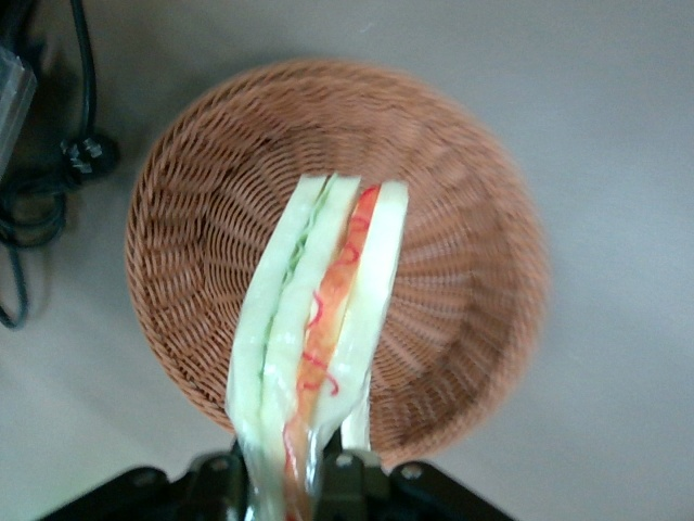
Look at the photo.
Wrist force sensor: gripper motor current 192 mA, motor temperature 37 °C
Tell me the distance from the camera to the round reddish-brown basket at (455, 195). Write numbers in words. Twenty-eight centimetres
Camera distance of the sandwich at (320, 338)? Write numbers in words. Thirteen centimetres
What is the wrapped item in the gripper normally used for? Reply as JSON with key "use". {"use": "eating"}
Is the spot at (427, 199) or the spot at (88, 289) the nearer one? The spot at (427, 199)
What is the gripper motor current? 192 mA
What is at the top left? A black cable
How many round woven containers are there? One
